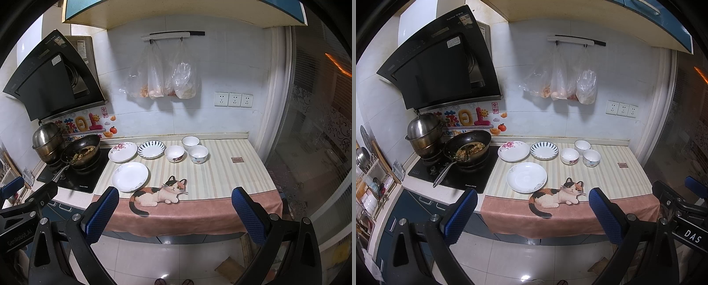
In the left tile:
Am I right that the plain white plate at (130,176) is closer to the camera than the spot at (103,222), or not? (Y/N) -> N
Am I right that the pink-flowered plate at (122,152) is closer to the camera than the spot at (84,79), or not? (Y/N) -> N
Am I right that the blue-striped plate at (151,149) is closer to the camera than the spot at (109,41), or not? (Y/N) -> N
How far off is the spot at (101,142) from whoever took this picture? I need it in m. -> 0.974 m
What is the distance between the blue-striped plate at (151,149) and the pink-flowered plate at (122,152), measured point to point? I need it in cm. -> 20.6 cm
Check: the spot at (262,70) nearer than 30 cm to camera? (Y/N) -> N
